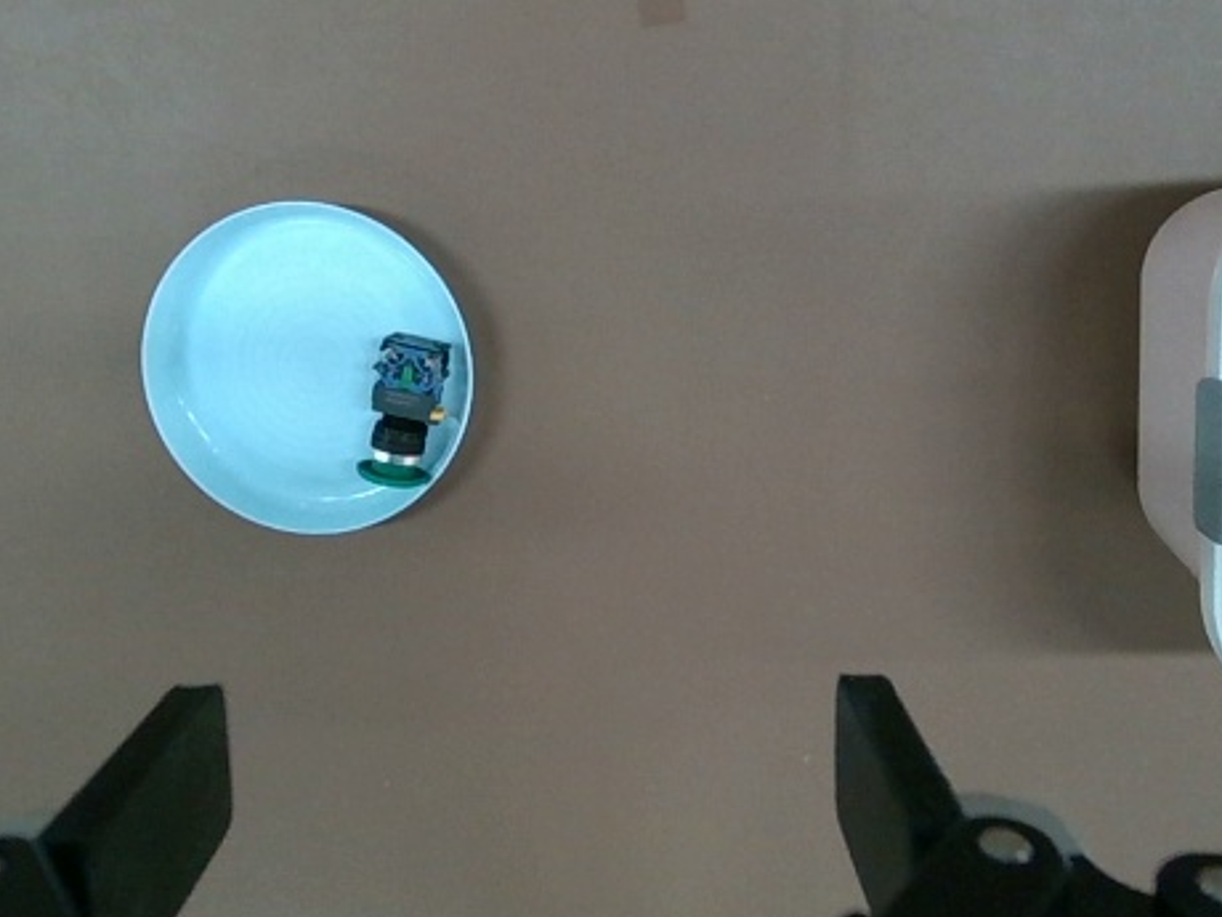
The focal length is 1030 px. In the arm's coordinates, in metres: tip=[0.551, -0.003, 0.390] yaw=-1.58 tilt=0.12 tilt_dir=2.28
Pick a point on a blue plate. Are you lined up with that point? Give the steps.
Blue plate: at (272, 309)
Where the gripper would land: (648, 303)
Offset right in the picture ≈ -0.209 m
Offset up in the picture ≈ -0.002 m
Picture right, in the arm's axes = (cos(yaw), sin(yaw)) = (cos(-1.58), sin(-1.58)) = (-0.009, -1.000)
Picture up, in the arm's axes = (-sin(yaw), cos(yaw)) = (1.000, -0.009)
Move = offset right × picture right + offset up × picture up = -0.209 × (-0.009, -1.000) + (-0.002) × (1.000, -0.009) = (0.000, 0.209) m
New position = tip + move = (0.551, -0.003) + (0.000, 0.209) = (0.551, 0.206) m
Distance to move = √(0.000² + 0.209²) = 0.209 m
Lined up (within 0.02 m)? 0.209 ≥ 0.02, so no
